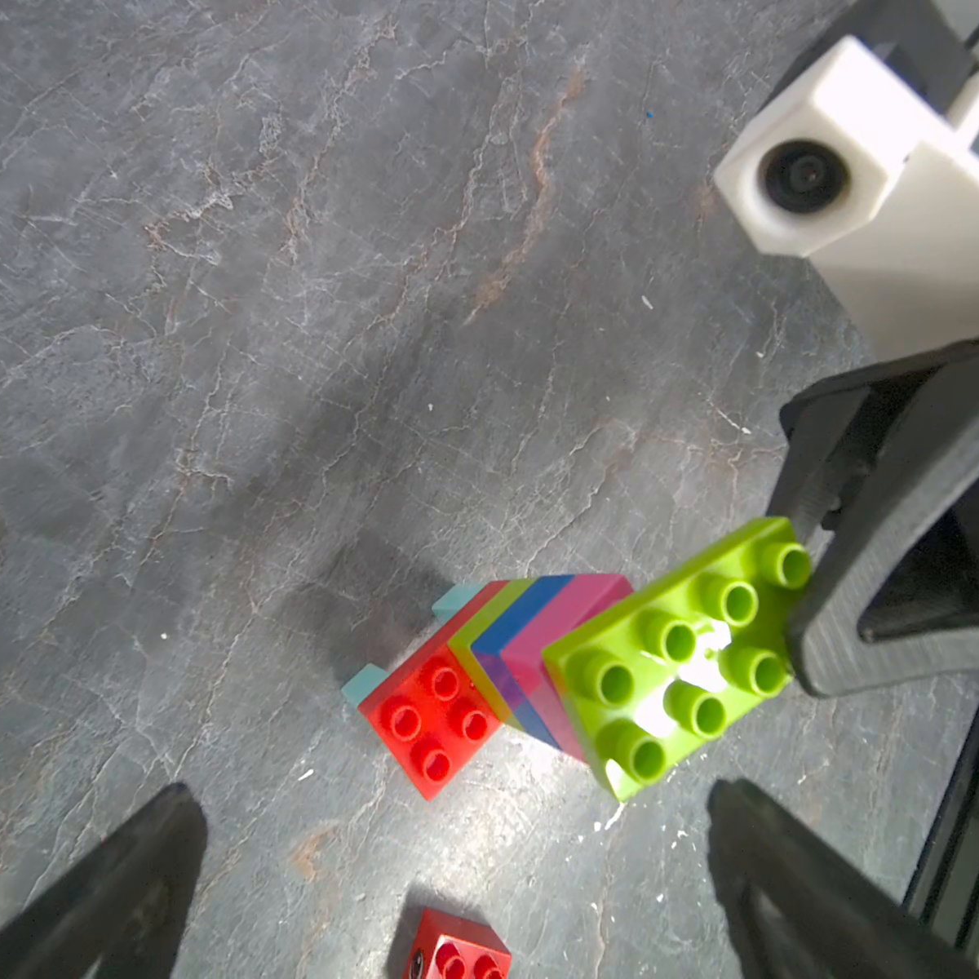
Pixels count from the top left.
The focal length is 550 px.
Against the long lime green lego brick @ x=675, y=654, is the red lego brick @ x=430, y=715 farther from or nearer to the camera? Pick farther or closer.
[A] closer
[B] farther
=> B
Would a person carrying the long lime green lego brick @ x=675, y=654 over to the red lego brick @ x=430, y=715 have to move it toward the right or the left side of the photo?
[A] right
[B] left
=> B
